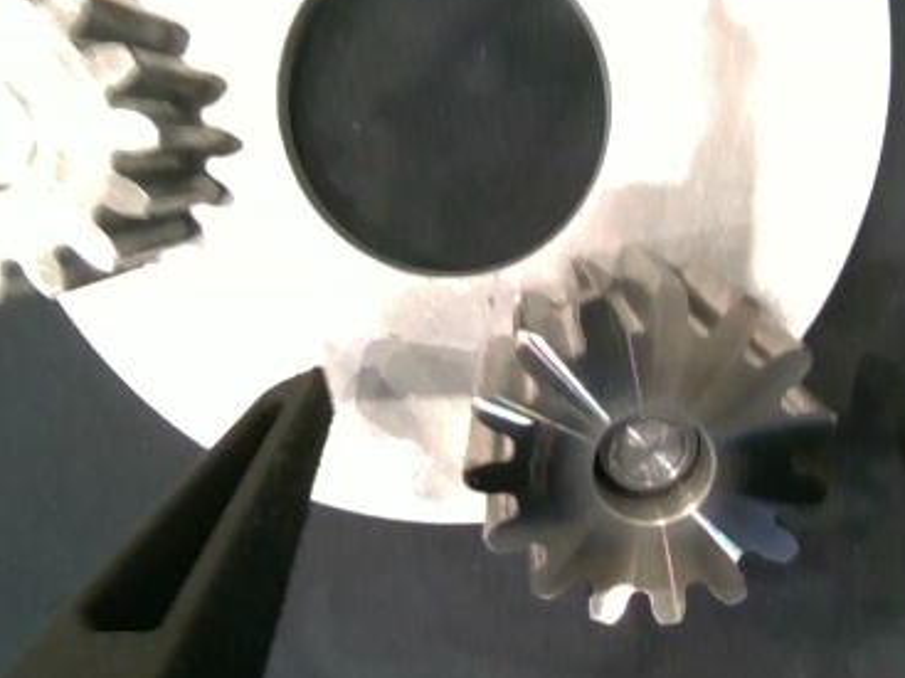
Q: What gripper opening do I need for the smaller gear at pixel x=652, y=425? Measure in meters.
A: Around 0.047 m, I'd say.
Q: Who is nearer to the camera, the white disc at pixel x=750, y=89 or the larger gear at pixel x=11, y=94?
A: The larger gear is closer.
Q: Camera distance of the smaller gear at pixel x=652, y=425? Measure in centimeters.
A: It's 11.5 cm away.
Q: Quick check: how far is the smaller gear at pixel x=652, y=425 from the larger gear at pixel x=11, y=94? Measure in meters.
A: Roughly 0.090 m.
